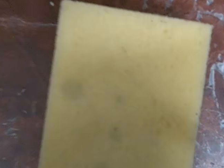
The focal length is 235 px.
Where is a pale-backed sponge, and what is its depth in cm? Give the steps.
Location: (125, 95)
Edge pixels: (43, 133), (194, 153)
Apparent size = sqrt((194 - 43)**2 + (153 - 133)**2) = 152 px
Real size ~ 6.8 cm
Distance = focal length * real size / apparent size = 235 * 6.8 / 152 = 10.5 cm
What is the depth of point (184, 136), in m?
0.106
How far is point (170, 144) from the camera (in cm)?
10.5
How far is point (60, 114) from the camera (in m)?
0.104
